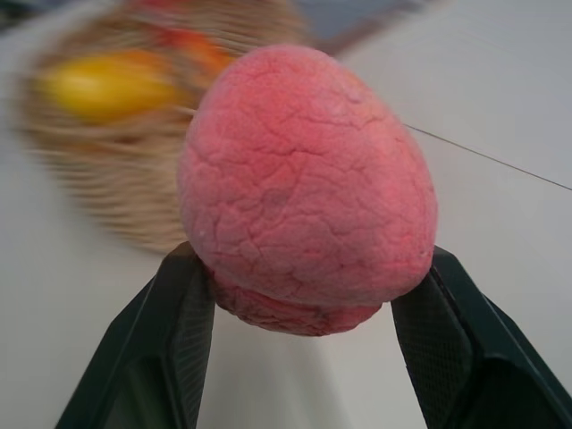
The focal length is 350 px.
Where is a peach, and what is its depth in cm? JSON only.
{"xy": [304, 183], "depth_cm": 6.1}
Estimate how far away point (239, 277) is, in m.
0.066
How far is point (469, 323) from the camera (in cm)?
6.0
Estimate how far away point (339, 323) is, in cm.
7.5
